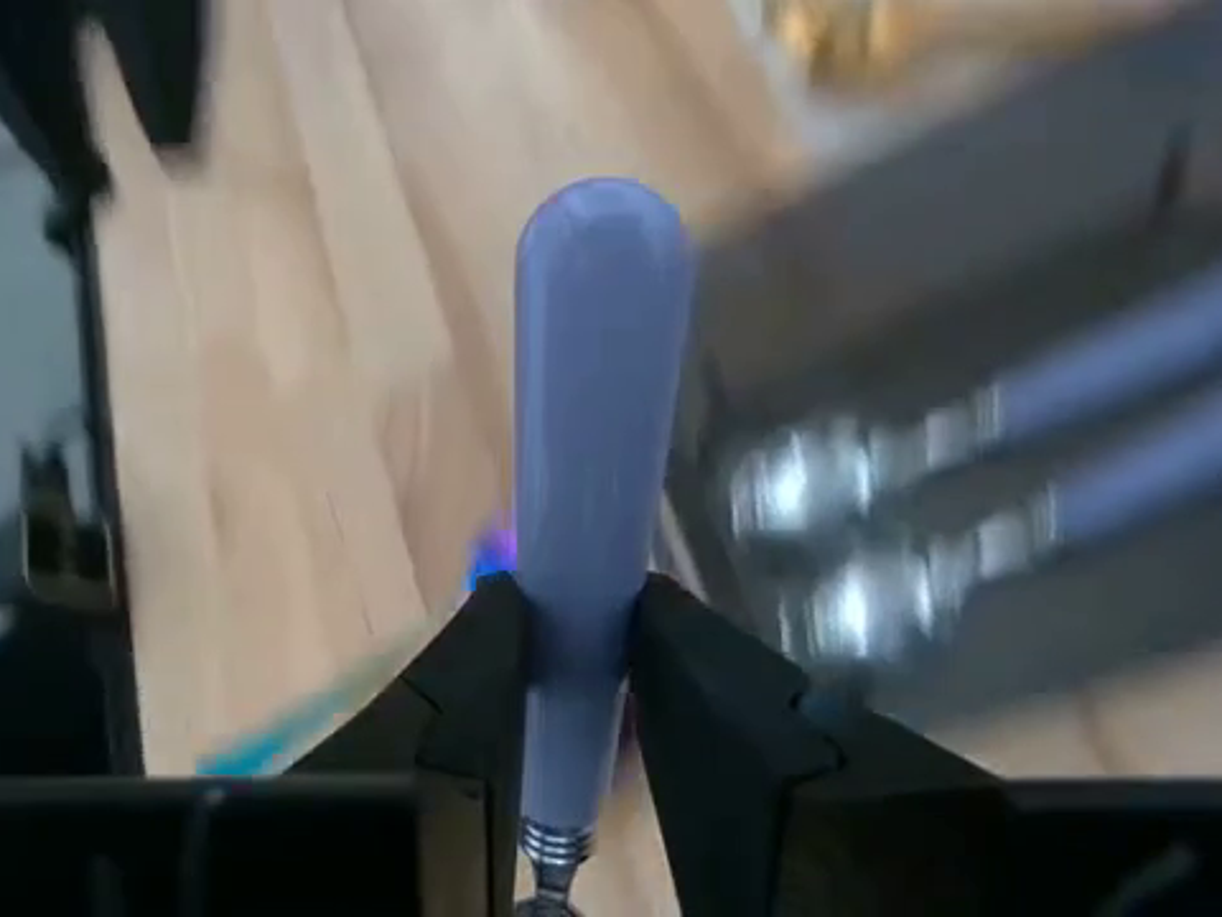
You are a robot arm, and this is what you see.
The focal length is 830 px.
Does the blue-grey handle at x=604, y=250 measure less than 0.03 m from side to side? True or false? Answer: true
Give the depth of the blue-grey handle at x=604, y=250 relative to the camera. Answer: 78 mm
